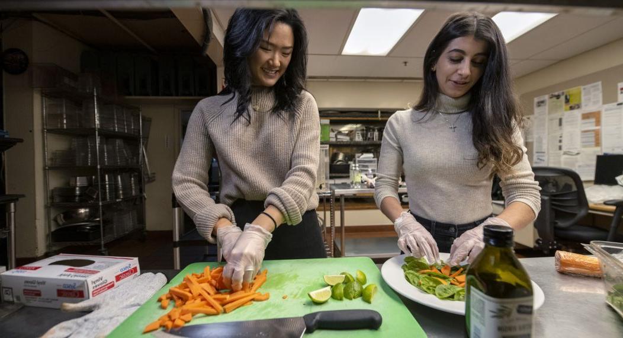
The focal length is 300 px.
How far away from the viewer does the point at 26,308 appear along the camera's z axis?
30.7 inches

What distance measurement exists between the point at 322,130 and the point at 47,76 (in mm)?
3392

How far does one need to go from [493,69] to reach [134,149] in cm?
499

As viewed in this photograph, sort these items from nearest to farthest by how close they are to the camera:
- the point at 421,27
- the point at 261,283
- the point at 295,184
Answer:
the point at 261,283 → the point at 295,184 → the point at 421,27

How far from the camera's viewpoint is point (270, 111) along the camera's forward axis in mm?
1123

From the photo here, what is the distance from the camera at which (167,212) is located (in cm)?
492

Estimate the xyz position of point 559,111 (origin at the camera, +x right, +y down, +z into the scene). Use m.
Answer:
(3.36, -0.77, 4.10)

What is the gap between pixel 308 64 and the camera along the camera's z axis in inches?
169

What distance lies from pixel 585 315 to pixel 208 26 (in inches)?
120

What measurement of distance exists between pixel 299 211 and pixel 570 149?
4.54 metres

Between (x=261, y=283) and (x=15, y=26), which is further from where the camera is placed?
(x=15, y=26)

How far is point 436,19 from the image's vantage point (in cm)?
294

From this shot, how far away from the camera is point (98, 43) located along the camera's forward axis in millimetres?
4203

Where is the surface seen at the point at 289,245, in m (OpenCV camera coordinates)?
(-0.09, 0.29, 1.17)

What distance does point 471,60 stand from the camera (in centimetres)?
108

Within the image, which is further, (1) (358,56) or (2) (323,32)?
(1) (358,56)

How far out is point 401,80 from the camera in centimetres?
513

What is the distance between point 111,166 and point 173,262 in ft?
4.83

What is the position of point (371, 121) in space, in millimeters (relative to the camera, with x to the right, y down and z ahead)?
(1070, -838, 5379)

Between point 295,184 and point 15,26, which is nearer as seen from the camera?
point 295,184

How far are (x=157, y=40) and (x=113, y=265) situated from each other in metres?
4.03

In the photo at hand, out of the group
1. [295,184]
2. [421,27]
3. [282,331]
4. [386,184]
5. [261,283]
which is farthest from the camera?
[421,27]

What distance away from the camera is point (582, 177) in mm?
3795
